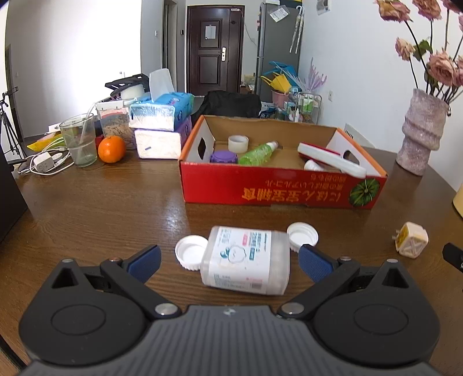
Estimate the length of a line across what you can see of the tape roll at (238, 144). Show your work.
Real span ≈ 4.4 cm
Edge pixels: (227, 143), (248, 145)
Span in pixels = sqrt((248 - 227)^2 + (145 - 143)^2) = 21 px
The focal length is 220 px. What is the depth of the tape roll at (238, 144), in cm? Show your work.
Distance from the camera = focal length * real span / span in pixels = 220 * 4.4 / 21 = 46.1 cm
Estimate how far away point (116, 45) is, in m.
1.912
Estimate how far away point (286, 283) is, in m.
0.187
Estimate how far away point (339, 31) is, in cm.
125.9
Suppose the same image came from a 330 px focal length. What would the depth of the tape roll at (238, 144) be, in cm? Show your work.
Distance from the camera = focal length * real span / span in pixels = 330 * 4.4 / 21 = 69.1 cm
